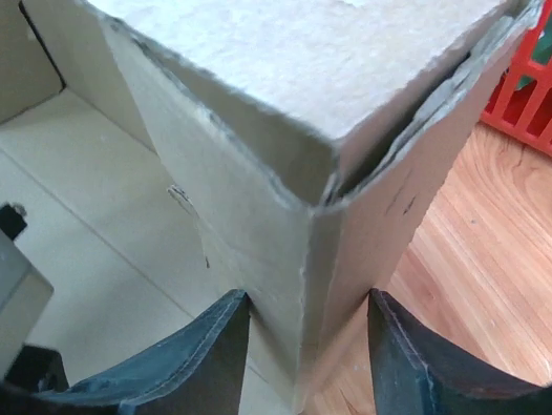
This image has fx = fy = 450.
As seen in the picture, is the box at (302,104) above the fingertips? Yes
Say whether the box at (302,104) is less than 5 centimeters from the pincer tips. No
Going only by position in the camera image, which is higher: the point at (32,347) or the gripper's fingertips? The gripper's fingertips
